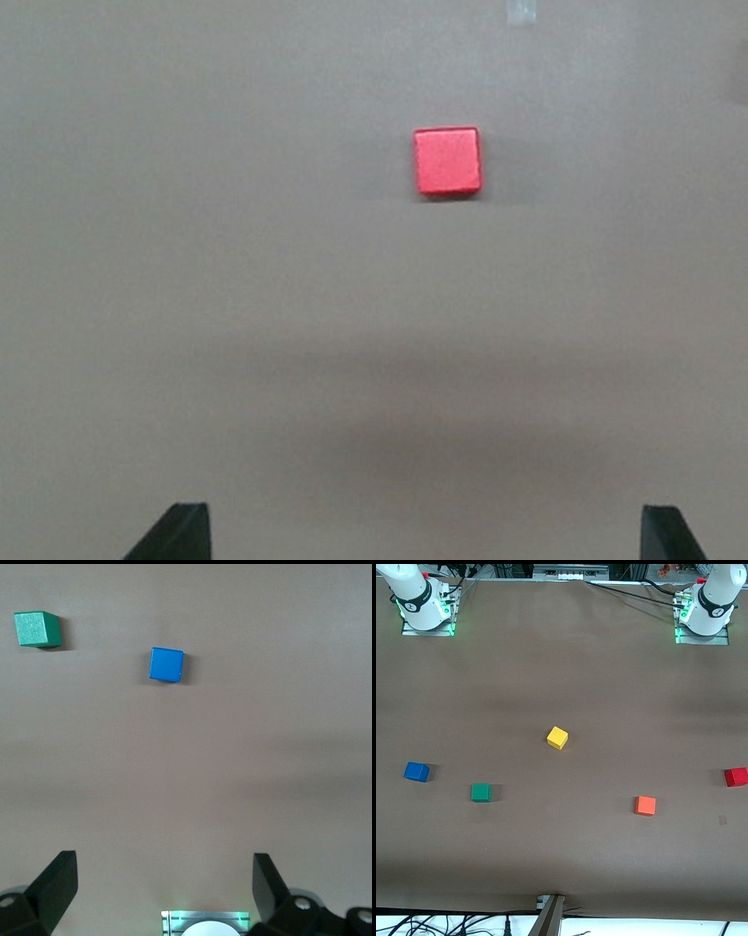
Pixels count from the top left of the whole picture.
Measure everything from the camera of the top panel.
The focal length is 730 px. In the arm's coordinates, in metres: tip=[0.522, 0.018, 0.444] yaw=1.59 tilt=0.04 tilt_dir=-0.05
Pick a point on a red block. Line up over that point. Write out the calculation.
Red block: pixel (448, 159)
Going straight down, the gripper lands at: (463, 255)
Offset right in the image ~ -0.008 m
Offset up in the image ~ 0.080 m
Image right, in the arm's axes = (cos(yaw), sin(yaw)) = (cos(1.59), sin(1.59)) = (-0.019, 1.000)
Image up, in the arm's axes = (-sin(yaw), cos(yaw)) = (-1.000, -0.019)
Move = offset right * image right + offset up * image up = -0.008 * (-0.019, 1.000) + 0.080 * (-1.000, -0.019) = (-0.080, -0.010) m
Target = tip + move = (0.522, 0.018) + (-0.080, -0.010) = (0.442, 0.008) m
Length of the move = sqrt((-0.080)**2 + (-0.010)**2) = 0.081 m
Lined up already (within 0.02 m)? 0.081 >= 0.02, so no
